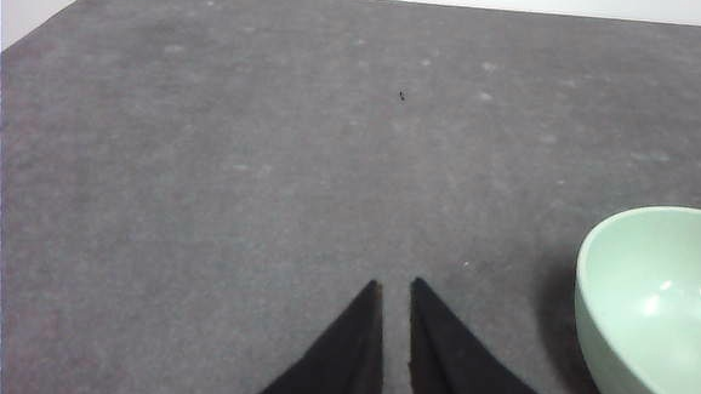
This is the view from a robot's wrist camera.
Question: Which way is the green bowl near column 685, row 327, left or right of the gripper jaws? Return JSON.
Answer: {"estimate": "right"}

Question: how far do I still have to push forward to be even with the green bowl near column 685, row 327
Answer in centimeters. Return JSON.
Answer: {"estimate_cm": 13.1}

